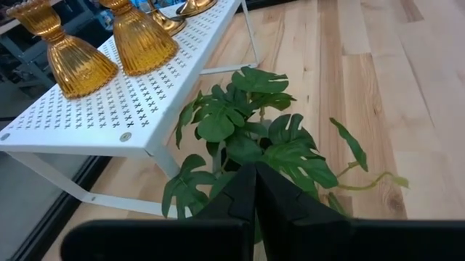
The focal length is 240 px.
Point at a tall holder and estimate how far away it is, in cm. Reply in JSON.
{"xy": [173, 24], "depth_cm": 31.5}
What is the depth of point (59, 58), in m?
0.24
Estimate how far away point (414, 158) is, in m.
0.25
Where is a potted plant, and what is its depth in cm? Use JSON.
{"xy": [280, 145], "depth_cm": 18.5}
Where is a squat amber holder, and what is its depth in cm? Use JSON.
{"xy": [84, 69], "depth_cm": 24.9}
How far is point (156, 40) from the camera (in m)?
0.25
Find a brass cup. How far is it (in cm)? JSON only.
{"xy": [183, 11], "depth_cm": 34.8}
